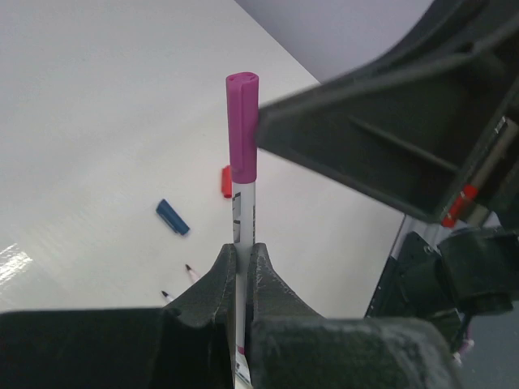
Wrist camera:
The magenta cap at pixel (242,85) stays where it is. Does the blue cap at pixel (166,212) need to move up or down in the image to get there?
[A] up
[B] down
[A]
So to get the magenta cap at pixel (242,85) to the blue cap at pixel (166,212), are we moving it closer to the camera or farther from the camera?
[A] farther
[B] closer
[A]
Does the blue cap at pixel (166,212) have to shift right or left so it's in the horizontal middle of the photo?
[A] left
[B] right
[B]
